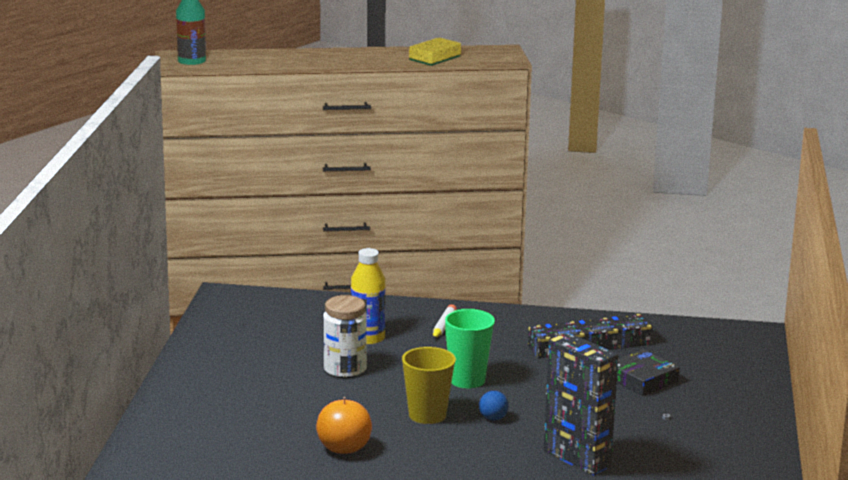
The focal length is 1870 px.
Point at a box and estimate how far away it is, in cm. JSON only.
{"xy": [580, 403], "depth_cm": 255.5}
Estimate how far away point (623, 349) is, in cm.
294.6
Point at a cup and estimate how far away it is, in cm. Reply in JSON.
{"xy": [428, 383], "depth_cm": 266.9}
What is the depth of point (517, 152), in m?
4.521
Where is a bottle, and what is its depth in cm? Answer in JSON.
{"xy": [371, 293], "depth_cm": 291.5}
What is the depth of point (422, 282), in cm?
462.2
